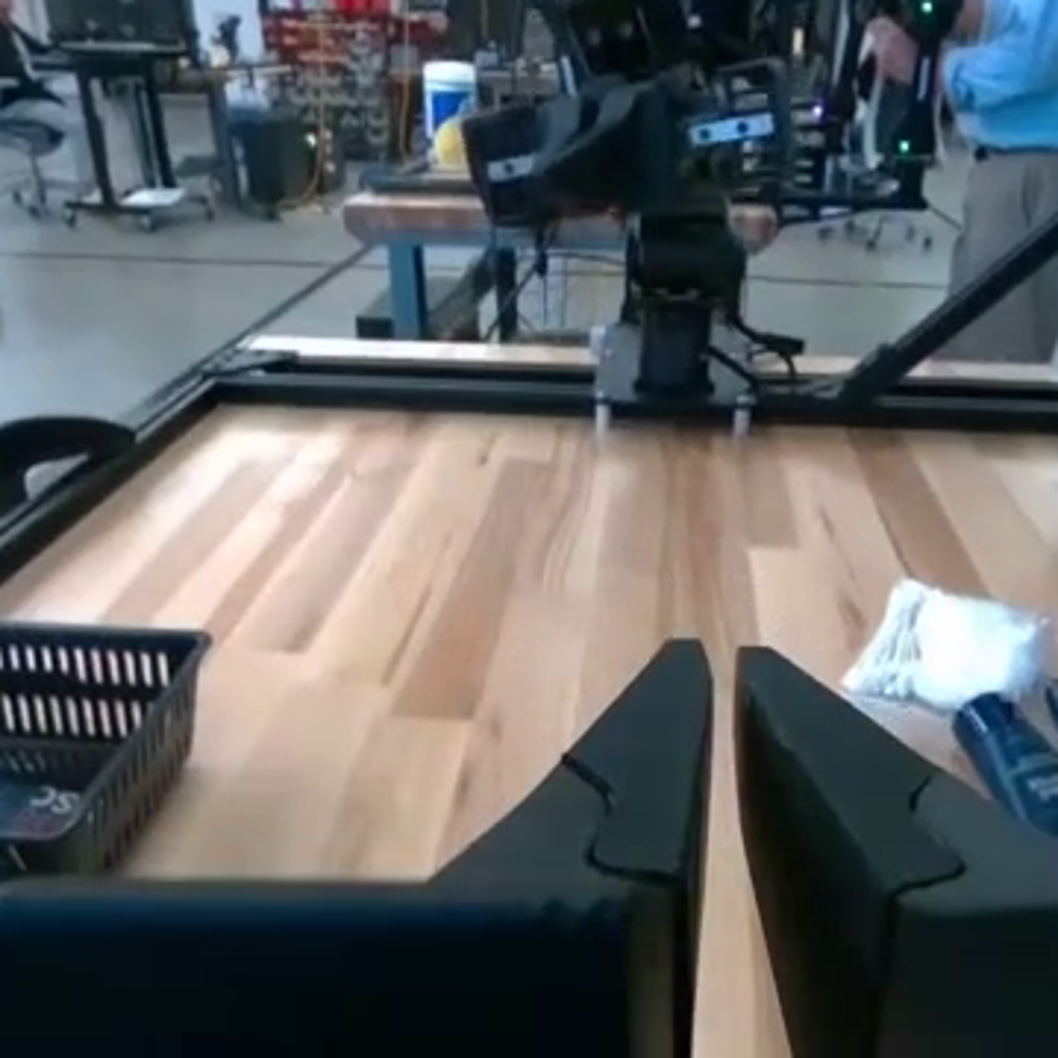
Question: The white packet at [956, 648] width? In mm, please. No need to be exact. Don't use digits.
Answer: seventy-eight millimetres

Question: Looking at this photo, what's the depth of the white packet at [956, 648]? In mm, please. No need to be exact. Don't use digits.
Answer: four hundred forty-six millimetres

